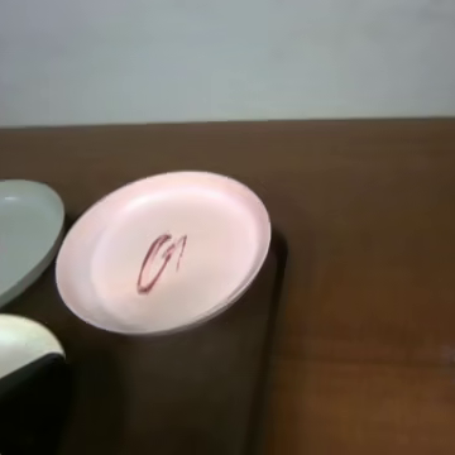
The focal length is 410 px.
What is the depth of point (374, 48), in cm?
54.1
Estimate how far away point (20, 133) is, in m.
0.66
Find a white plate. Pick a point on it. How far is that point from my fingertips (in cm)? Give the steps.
Where the fingertips would meet: at (263, 376), depth: about 9.5 cm
White plate: at (164, 248), depth: about 37.7 cm
Forward = object depth - fingertip depth = 37.7 - 9.5 = 28.2 cm
Right of the fingertips: about -9.1 cm
Down from the fingertips: about -1.4 cm
Total distance = sqrt(forward^2 + right^2 + down^2) = sqrt(28.2^2 + (-9.1)^2 + (-1.4)^2) = 29.7 cm
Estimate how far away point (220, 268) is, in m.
0.35
